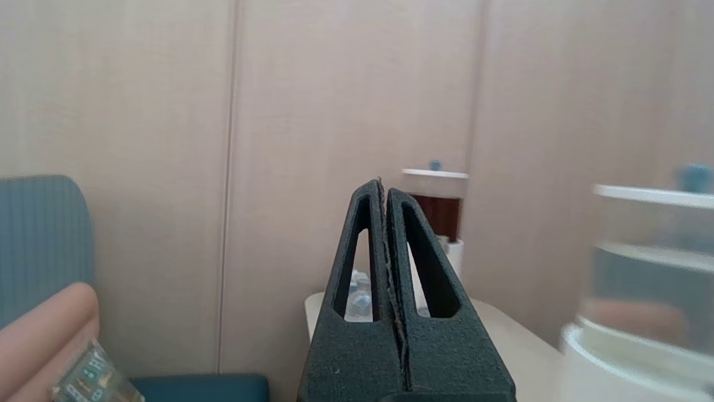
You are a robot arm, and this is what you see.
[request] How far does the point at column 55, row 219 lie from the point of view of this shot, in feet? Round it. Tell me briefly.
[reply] Around 3 ft.
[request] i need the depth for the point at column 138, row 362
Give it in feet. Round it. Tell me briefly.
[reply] Roughly 4 ft from the viewpoint.
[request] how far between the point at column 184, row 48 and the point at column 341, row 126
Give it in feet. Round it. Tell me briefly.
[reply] Close to 2 ft.
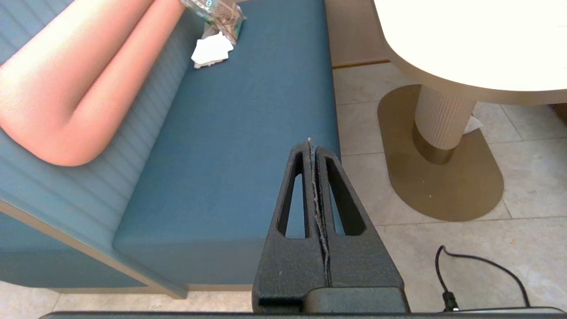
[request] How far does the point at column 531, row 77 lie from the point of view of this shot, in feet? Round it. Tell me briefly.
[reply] Around 1 ft.
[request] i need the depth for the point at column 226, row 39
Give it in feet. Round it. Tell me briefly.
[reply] Roughly 4 ft from the viewpoint.
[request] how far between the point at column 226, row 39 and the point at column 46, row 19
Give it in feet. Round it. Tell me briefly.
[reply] Close to 2 ft.
